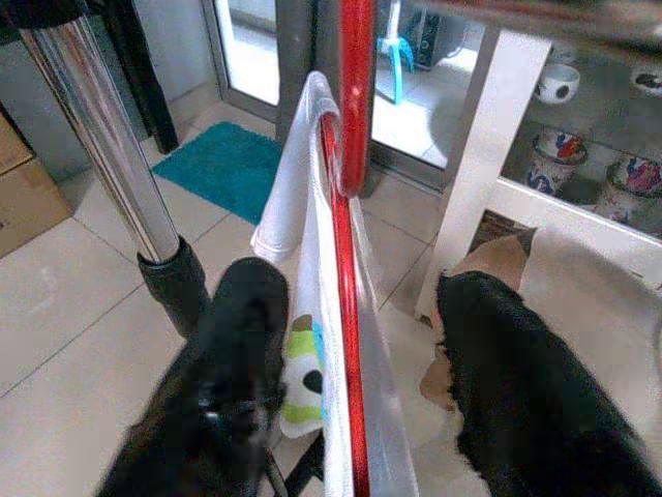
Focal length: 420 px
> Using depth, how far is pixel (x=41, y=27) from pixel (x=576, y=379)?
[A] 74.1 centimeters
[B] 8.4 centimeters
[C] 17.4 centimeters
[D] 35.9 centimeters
C
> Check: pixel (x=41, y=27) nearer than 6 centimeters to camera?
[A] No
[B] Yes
A
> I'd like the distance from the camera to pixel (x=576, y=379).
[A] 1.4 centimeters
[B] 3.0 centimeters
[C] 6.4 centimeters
C
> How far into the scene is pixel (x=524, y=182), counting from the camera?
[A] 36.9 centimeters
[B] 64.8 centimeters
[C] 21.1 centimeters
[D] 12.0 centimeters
B
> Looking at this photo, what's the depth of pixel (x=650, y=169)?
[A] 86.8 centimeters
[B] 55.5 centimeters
B
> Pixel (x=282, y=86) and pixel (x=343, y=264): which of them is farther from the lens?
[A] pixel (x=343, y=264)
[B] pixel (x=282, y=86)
B
